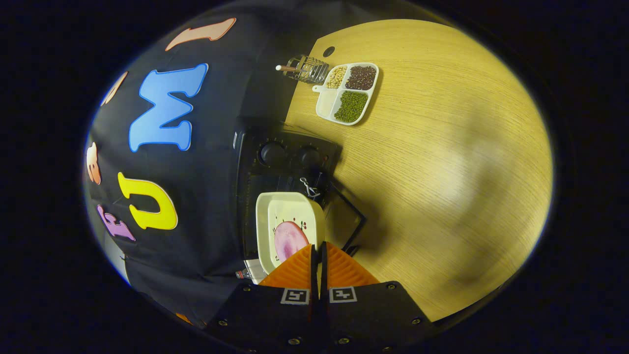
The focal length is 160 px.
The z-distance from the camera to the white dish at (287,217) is 20.2 cm.
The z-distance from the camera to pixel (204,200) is 53.2 cm.
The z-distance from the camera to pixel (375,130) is 25.0 cm.
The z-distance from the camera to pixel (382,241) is 24.6 cm.
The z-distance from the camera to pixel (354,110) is 26.8 cm.
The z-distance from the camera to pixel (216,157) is 50.4 cm.
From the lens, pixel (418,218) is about 19.4 cm away.
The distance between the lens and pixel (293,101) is 50.7 cm.
